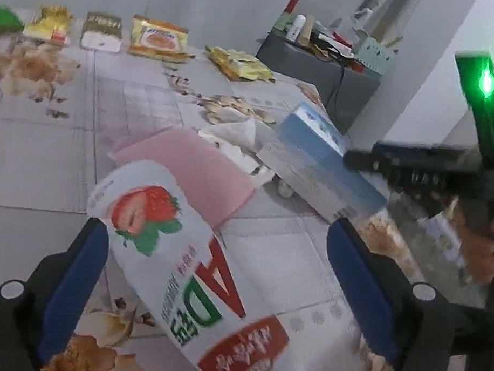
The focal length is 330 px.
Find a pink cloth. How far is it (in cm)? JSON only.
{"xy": [214, 186], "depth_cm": 26.5}
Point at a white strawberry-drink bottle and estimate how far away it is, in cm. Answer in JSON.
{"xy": [166, 249], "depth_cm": 16.5}
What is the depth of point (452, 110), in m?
1.411
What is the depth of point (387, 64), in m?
1.297
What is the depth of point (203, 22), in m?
1.050
